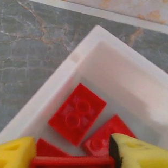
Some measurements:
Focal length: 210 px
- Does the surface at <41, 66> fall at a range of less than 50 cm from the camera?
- yes
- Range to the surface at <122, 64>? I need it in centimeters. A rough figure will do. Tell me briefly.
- Seen from the camera, the surface at <122, 64> lies at a depth of 16 cm.
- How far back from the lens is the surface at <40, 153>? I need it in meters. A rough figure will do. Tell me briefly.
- In this image, the depth of the surface at <40, 153> is roughly 0.15 m.
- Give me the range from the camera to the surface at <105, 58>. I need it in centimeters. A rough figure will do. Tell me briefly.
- The surface at <105, 58> lies at roughly 17 cm from the camera.
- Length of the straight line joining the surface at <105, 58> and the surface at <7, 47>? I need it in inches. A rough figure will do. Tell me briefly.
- The distance of the surface at <105, 58> from the surface at <7, 47> is about 5 in.
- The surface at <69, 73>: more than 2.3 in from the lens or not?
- yes
